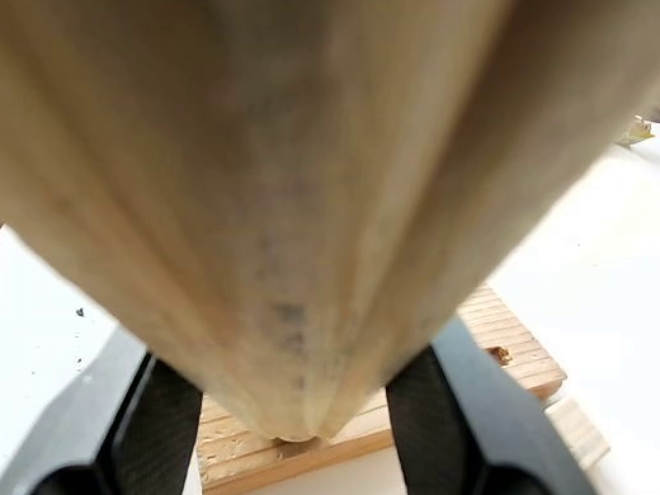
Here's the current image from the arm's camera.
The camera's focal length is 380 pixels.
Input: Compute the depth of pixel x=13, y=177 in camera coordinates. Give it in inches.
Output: 1.7 in or so.
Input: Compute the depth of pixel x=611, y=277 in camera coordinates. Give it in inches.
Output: 15.2 in or so.
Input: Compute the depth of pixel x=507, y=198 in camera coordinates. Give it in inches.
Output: 2.0 in or so.
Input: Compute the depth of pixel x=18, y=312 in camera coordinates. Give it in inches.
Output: 9.1 in or so.
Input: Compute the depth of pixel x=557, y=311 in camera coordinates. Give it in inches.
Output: 13.1 in or so.
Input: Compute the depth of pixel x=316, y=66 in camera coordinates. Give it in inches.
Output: 1.6 in or so.
